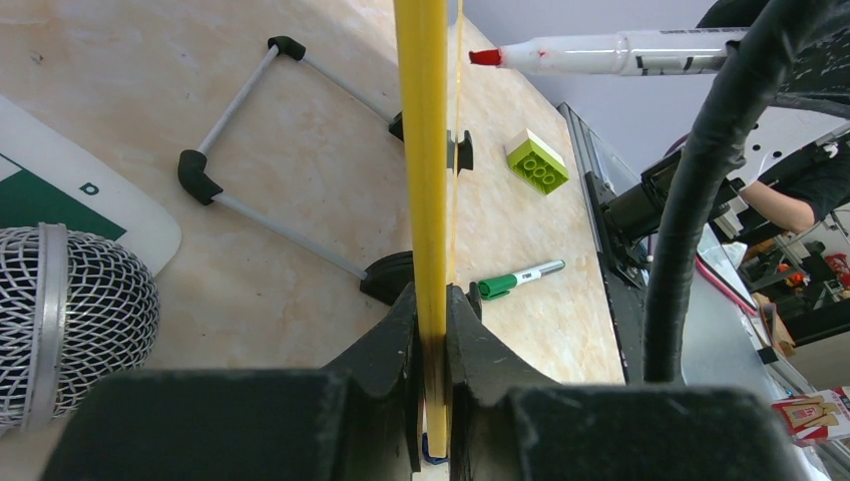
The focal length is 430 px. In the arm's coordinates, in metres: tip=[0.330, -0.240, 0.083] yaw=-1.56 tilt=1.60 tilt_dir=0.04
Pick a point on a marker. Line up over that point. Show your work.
Marker: pixel (654, 52)
Going straight down, the gripper lands at: (330, 372)
Error right in the image ≈ -0.007 m, ignoring height (the point only appears right of the landing spot because of the viewpoint)
Error up in the image ≈ 0.014 m
Image right, in the arm's axes = (cos(yaw), sin(yaw)) = (cos(-1.56), sin(-1.56)) = (0.011, -1.000)
Image up, in the arm's axes = (-sin(yaw), cos(yaw)) = (1.000, 0.011)
Move = error right × image right + error up × image up = -0.007 × (0.011, -1.000) + 0.014 × (1.000, 0.011) = (0.014, 0.007) m
New position = tip + move = (0.330, -0.240) + (0.014, 0.007) = (0.344, -0.233) m
Length of the move = √(0.014² + 0.007²) = 0.016 m
Already lined up (within 0.02 m)? 0.016 < 0.02, so yes
